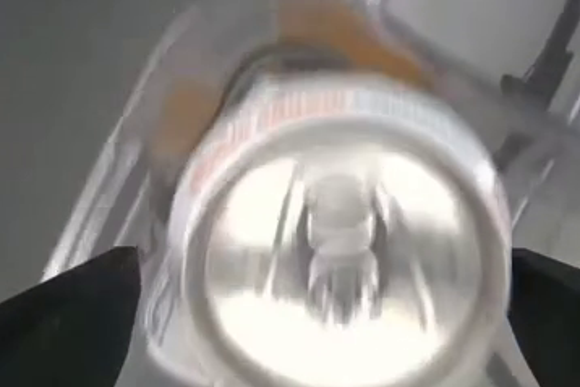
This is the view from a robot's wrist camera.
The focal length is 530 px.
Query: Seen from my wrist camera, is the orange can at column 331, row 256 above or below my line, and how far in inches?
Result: Up 0.5 inches.
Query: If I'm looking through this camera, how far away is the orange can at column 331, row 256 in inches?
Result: Approx. 3.5 inches.
